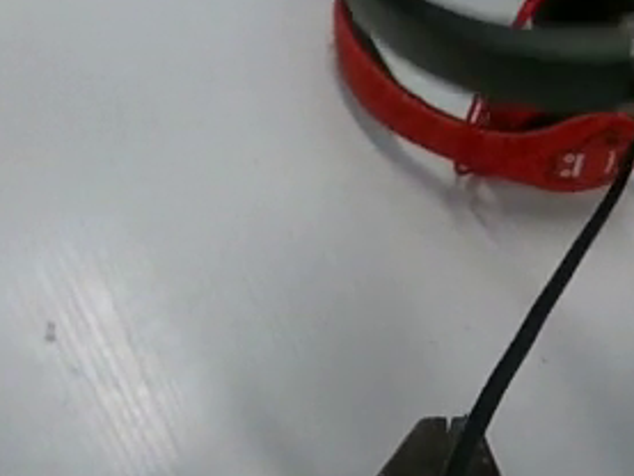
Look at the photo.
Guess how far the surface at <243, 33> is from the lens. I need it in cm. 49.9 cm
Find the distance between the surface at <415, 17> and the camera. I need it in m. 0.197 m
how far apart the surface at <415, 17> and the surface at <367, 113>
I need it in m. 0.287 m
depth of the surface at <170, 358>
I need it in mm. 406 mm
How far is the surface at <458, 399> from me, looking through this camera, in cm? 40.9 cm
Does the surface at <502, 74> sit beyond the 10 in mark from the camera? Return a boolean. false
